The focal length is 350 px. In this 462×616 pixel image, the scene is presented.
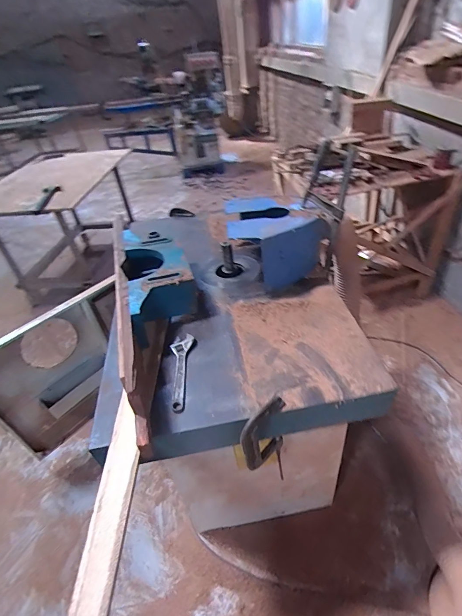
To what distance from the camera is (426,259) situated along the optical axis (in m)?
2.08

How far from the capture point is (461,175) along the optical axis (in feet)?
5.68

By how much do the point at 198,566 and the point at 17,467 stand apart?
916 millimetres

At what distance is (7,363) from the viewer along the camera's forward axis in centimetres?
126.7

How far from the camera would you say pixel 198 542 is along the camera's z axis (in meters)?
1.21

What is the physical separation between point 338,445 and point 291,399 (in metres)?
0.38

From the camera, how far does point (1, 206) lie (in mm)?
2266

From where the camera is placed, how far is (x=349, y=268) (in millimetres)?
1383

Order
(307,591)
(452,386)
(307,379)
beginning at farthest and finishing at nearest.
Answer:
(452,386), (307,591), (307,379)

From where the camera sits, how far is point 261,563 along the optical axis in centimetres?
114.3

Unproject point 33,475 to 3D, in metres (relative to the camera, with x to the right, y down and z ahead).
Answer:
(-0.843, 0.724, 1.483)

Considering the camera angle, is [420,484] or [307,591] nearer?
[307,591]

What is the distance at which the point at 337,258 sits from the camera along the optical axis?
132.0 cm

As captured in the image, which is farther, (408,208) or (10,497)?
(408,208)

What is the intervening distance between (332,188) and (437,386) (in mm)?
1096

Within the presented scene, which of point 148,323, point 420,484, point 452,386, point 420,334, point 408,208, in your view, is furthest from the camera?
point 408,208

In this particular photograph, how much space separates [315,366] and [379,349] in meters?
1.20

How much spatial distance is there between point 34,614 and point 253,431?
41.38 inches

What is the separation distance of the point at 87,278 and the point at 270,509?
1.93 metres

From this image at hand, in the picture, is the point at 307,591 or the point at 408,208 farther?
the point at 408,208

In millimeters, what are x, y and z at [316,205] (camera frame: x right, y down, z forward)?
(260, -304, 1050)

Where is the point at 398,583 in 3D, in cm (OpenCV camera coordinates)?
(55.4, 90.7, 104.0)

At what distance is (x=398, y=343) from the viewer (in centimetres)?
185.1
